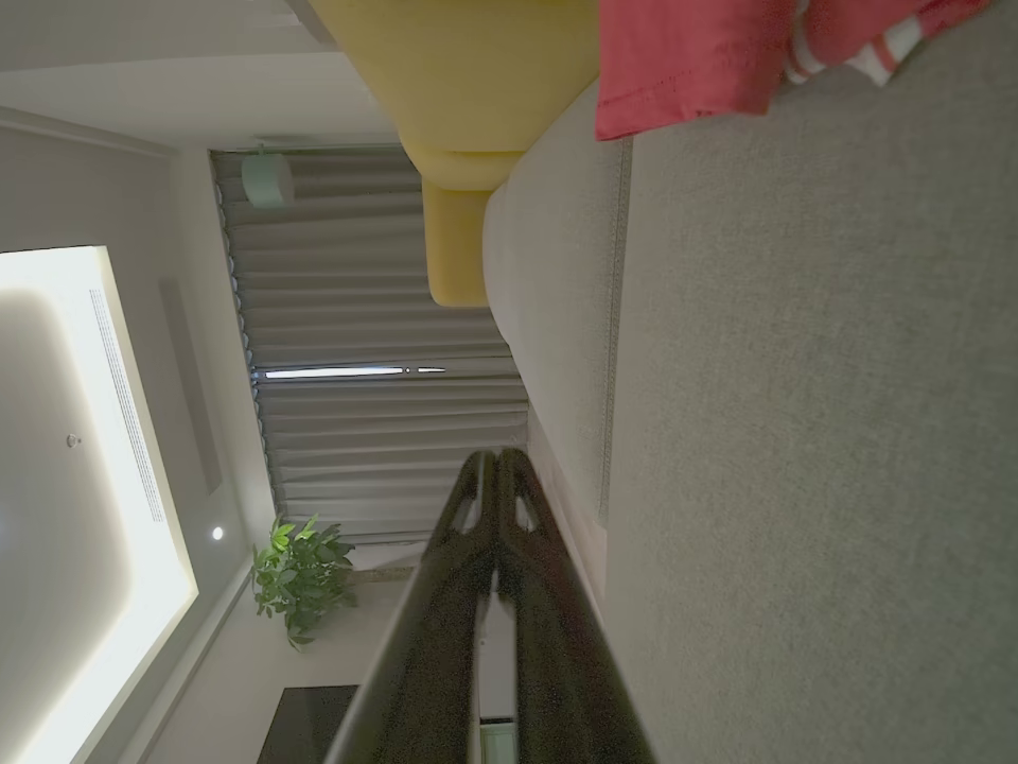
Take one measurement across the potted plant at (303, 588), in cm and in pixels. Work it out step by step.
Real size ≈ 71.9 cm
Edge pixels: (299, 531), (308, 643)
Apparent size = √((308 - 299)² + (643 - 531)²) = 112 px
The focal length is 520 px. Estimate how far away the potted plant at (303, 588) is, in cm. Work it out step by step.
Depth = focal length × real size / apparent size = 520 × 71.9 / 112 = 333.8 cm
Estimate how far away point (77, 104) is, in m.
1.92
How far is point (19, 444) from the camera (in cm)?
229.4
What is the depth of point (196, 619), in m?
3.39
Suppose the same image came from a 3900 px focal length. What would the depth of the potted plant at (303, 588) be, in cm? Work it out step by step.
Depth = focal length × real size / apparent size = 3900 × 71.9 / 112 = 2503.7 cm
